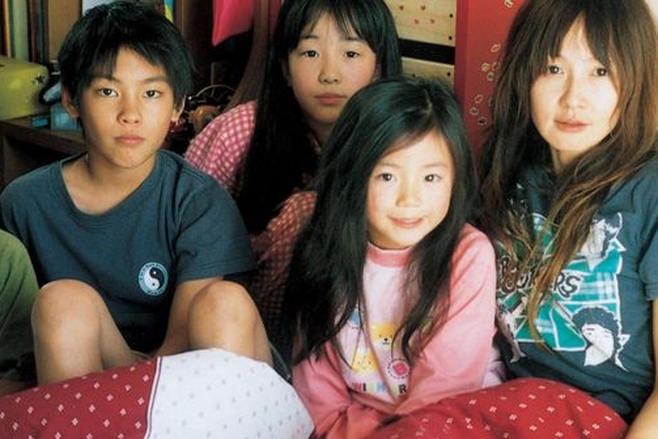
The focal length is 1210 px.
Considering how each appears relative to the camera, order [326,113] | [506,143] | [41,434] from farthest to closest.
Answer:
[326,113]
[506,143]
[41,434]

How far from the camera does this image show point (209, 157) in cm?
213

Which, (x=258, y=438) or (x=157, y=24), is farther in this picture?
(x=157, y=24)

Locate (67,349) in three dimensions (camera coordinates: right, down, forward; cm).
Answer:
(-33, 16, 152)

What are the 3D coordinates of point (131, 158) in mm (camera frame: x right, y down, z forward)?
(-285, -88, 1738)

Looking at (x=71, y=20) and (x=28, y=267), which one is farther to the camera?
(x=71, y=20)

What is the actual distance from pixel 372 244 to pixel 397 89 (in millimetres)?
208

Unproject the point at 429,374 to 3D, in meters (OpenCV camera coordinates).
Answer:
(0.13, 0.20, 1.54)

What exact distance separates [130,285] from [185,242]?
119mm

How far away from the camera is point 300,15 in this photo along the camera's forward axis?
2.01 m

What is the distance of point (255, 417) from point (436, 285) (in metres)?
0.28

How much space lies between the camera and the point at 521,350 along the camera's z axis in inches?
63.5

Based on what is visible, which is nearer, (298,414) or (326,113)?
(298,414)

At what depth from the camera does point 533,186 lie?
163cm

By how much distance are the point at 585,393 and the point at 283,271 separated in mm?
570

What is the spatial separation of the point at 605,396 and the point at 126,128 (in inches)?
29.8

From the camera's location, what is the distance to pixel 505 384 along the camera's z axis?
1.50m

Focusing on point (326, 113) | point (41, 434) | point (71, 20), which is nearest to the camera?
point (41, 434)

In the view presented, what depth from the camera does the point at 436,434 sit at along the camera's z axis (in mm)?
1298

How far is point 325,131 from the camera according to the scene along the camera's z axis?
2.08 meters

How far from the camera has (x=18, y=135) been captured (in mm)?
2782

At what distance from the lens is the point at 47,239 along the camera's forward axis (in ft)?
5.91

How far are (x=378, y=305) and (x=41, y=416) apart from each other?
0.45 meters
